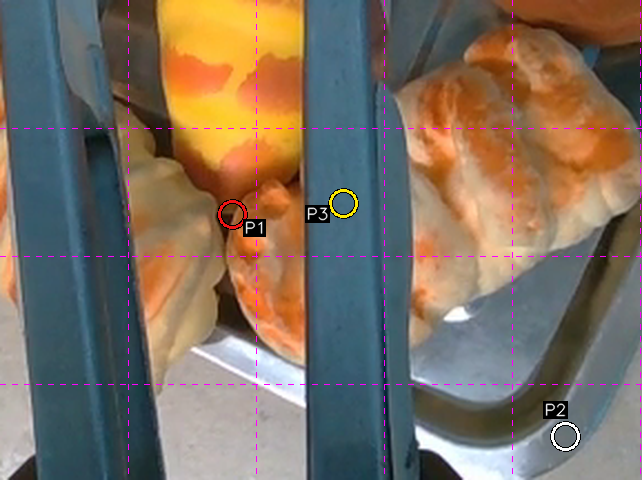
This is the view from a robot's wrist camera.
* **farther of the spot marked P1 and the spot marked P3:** The spot marked P1.
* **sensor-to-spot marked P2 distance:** 25.8 cm.
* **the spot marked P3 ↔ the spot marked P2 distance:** 19.5 cm.
